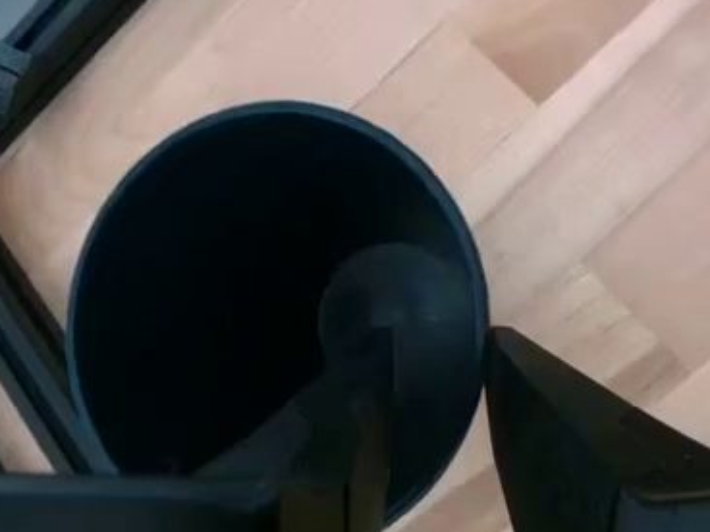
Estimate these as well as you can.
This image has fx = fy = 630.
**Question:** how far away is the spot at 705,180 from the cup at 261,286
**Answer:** 0.139 m

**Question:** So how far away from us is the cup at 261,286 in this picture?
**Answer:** 0.161 m

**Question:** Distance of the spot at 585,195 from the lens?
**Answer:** 0.199 m

